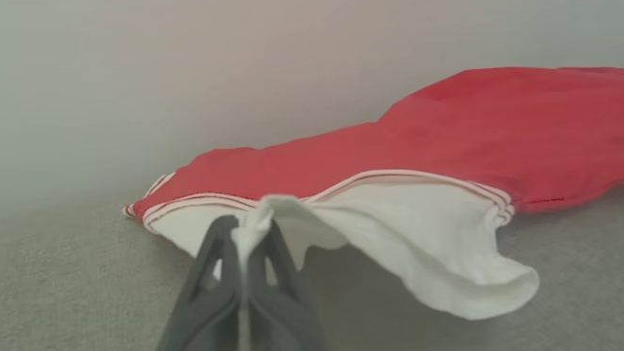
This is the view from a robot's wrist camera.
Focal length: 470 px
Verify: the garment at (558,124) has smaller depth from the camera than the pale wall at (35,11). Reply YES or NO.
YES.

